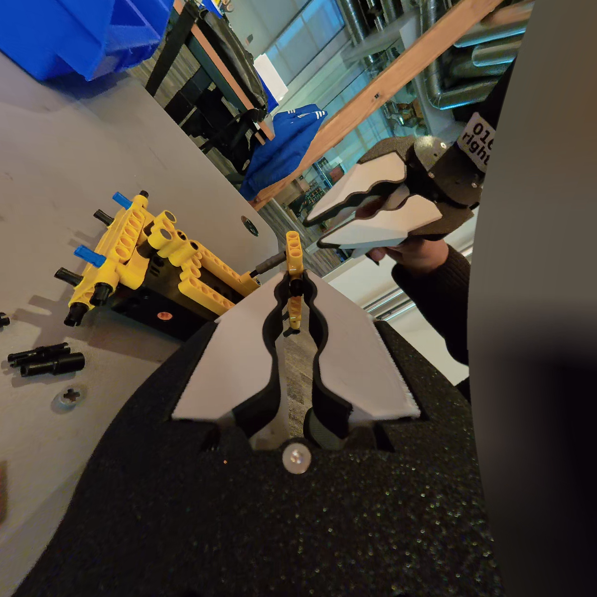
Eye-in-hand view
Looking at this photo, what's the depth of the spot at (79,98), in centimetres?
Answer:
approx. 19.7 cm
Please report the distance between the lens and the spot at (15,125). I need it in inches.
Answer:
approx. 5.4 in
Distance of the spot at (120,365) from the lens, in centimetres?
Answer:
approx. 11.7 cm
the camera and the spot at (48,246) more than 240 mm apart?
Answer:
no
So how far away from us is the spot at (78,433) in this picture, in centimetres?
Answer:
approx. 9.2 cm
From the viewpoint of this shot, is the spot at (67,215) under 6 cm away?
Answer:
no
